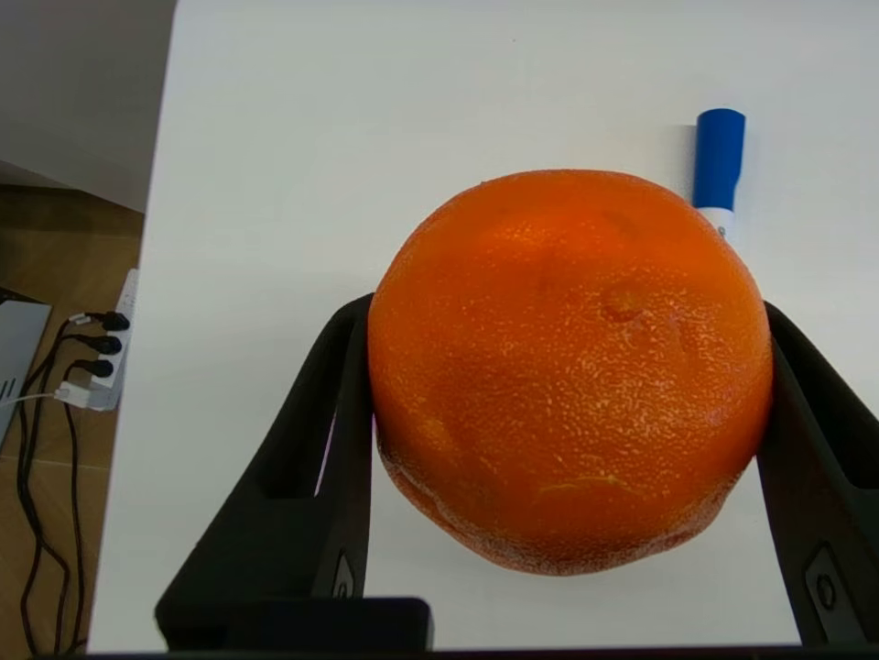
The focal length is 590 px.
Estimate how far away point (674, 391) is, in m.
0.082
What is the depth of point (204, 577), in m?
0.067
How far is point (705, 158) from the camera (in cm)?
23.1
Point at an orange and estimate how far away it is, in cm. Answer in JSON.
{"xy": [570, 354], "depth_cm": 8.2}
